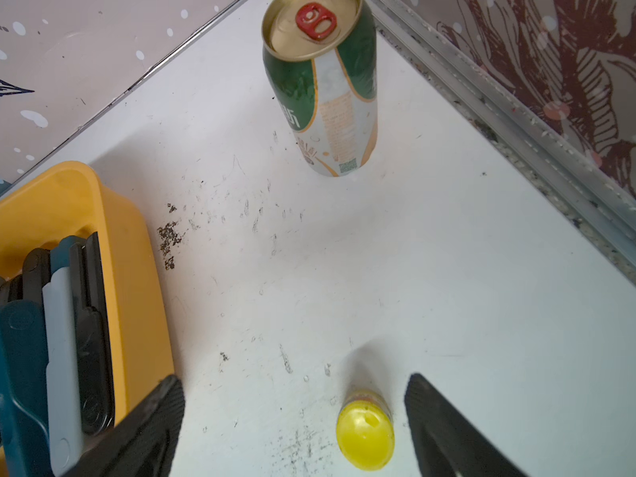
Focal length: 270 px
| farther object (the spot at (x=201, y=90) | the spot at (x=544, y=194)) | The spot at (x=201, y=90). |
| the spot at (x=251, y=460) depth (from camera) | 0.197 m. |
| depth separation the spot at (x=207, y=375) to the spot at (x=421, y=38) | 0.098 m. |
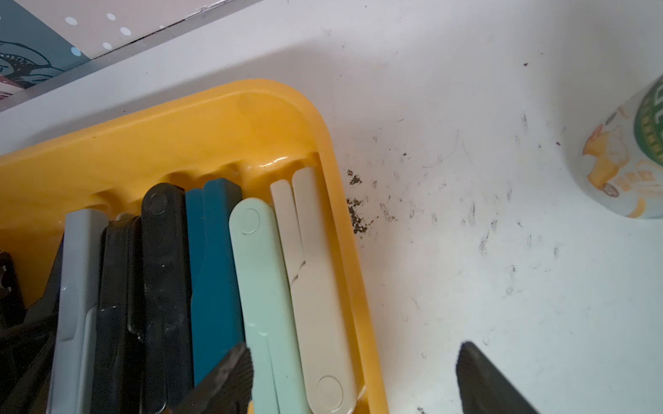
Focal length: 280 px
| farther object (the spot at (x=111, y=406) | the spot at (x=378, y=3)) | The spot at (x=378, y=3). |
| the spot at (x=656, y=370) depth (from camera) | 0.152 m. |
